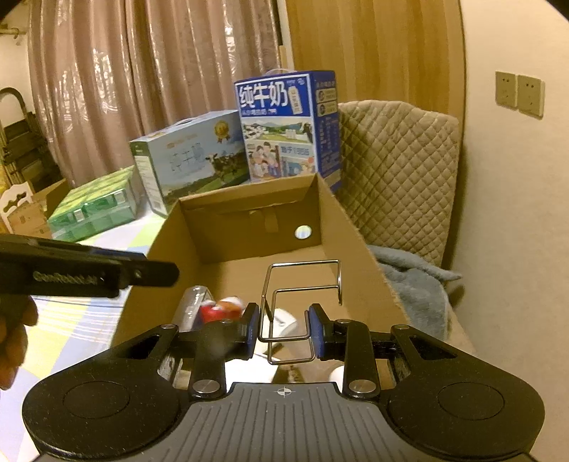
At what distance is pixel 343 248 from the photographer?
30.4 cm

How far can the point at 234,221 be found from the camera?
40.3 centimetres

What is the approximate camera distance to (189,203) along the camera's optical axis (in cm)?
37.6

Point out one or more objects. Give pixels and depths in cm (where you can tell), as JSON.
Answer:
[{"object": "green pack", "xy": [96, 210], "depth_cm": 56.9}, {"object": "bent wire rack", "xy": [308, 288]}, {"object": "quilted cushion", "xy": [395, 171], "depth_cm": 64.1}]

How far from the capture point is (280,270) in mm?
412

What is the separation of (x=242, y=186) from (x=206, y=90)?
1232 mm

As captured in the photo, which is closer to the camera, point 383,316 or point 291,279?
point 383,316

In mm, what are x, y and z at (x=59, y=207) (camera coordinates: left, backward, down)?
(668, -581, -116)

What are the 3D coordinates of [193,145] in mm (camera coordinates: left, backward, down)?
(209, -564, -233)

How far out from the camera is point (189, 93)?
1307mm

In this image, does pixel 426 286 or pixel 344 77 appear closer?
pixel 344 77

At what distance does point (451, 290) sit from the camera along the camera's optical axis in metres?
0.817

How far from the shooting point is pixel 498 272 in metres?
0.558

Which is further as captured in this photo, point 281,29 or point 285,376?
point 281,29

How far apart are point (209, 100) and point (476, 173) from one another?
1337 millimetres

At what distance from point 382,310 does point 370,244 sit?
581 millimetres

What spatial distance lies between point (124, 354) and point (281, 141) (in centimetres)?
56.0

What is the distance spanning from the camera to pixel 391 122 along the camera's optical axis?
58.1 centimetres
